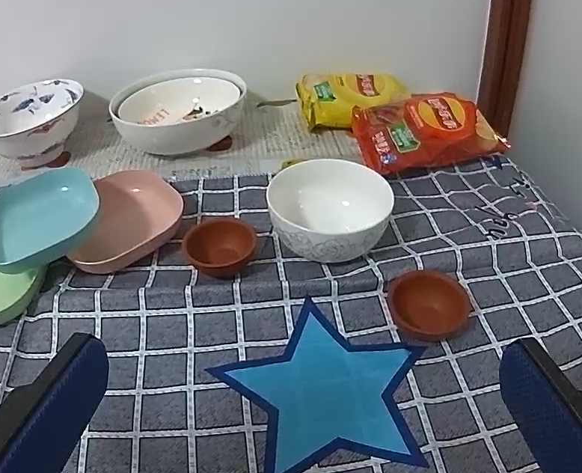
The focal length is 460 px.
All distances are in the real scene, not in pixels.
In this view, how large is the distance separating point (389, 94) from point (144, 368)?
19.91 inches

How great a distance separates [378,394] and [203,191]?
31.4cm

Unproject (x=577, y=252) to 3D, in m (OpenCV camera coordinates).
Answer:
(0.313, 0.022, 0.438)

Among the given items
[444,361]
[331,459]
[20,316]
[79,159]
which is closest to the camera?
[331,459]

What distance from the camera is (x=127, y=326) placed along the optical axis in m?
0.386

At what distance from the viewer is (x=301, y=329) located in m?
0.389

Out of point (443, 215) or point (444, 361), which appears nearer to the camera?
point (444, 361)

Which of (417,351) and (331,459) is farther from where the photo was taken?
(417,351)

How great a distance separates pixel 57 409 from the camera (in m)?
0.083

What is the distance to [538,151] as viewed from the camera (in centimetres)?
68.8

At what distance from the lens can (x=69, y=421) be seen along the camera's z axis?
0.087 metres

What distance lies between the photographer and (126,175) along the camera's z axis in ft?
1.719

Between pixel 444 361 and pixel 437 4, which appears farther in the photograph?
pixel 437 4

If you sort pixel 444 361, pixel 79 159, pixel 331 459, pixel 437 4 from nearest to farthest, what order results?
1. pixel 331 459
2. pixel 444 361
3. pixel 79 159
4. pixel 437 4

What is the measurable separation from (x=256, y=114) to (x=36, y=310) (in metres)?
0.441

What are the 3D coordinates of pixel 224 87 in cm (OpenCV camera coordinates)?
(-9.9, -21.9, 65.6)

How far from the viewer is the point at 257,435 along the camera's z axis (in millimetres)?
314

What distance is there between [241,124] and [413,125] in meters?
0.258

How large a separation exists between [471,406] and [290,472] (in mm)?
145

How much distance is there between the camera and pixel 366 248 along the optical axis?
0.428 m

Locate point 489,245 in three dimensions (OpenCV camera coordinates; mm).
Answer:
(199, 11, 433)

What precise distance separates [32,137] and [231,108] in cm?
27.5

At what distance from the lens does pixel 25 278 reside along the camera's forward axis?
40.5 cm
